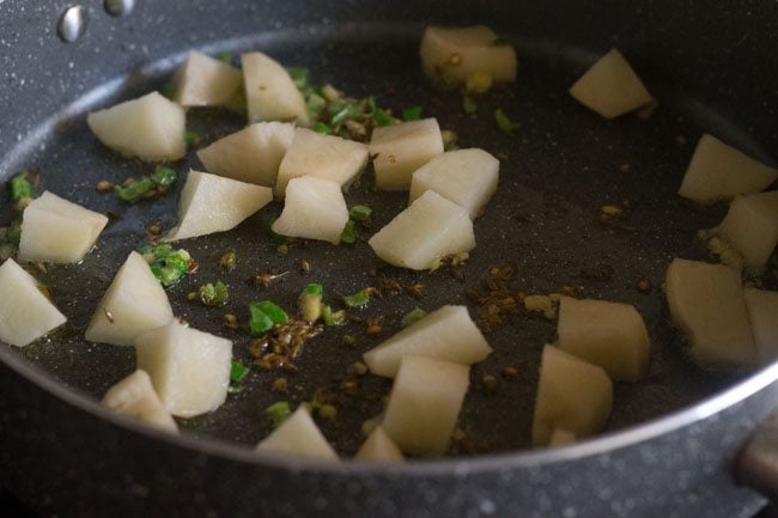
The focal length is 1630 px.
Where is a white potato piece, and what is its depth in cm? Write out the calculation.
Pixel: (431, 342)
Opposite edges: (364, 358), (479, 330)
Size in the image = √((479 − 364)² + (358 − 330)²) = 118 px
Physical size ≈ 3.2 cm
Distance = focal length × physical size / size in the image = 1630 × 3.2 / 118 = 44.2 cm
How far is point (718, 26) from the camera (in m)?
0.527
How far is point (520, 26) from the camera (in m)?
0.560
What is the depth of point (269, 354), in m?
0.450
